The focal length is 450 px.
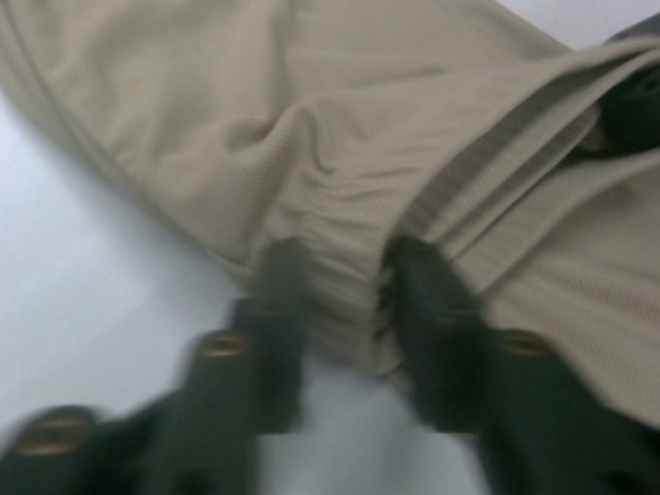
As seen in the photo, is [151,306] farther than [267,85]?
No

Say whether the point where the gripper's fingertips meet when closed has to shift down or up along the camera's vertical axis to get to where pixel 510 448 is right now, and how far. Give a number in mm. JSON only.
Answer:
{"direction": "down", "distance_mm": 18}

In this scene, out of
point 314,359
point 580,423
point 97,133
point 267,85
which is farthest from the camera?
point 267,85

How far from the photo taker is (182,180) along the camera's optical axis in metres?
0.108

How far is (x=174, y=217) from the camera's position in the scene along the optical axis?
10.6 cm

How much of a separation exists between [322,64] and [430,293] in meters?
0.114

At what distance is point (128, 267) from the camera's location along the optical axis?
0.413 ft

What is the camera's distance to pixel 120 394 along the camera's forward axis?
0.109 meters

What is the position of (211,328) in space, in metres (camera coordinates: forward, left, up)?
(0.119, 0.032, -0.022)

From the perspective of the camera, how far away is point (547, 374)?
6.7cm

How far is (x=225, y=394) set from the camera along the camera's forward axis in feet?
0.201

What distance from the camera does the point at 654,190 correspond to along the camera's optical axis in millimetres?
157

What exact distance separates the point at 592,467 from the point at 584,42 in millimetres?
207

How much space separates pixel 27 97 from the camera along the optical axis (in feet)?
0.455

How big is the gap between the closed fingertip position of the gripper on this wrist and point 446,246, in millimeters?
27

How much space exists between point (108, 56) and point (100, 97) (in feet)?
0.068

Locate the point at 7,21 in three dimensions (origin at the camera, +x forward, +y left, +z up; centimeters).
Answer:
(14.6, 11.0, 7.7)

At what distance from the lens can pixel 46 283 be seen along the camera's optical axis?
0.121 metres

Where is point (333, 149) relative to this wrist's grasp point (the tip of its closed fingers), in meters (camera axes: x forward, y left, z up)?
(0.005, 0.003, 0.033)

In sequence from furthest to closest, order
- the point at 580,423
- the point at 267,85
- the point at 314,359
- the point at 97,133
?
1. the point at 267,85
2. the point at 97,133
3. the point at 314,359
4. the point at 580,423

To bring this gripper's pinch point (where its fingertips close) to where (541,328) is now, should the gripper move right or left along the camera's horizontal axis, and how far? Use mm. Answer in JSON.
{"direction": "right", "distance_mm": 48}

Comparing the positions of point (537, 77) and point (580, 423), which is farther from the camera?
point (537, 77)

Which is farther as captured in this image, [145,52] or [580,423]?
[145,52]

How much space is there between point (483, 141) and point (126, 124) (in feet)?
0.311

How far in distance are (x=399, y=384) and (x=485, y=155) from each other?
0.186 ft

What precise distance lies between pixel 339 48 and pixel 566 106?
0.095m

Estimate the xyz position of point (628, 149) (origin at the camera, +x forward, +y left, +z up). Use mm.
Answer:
(119, -76, 25)
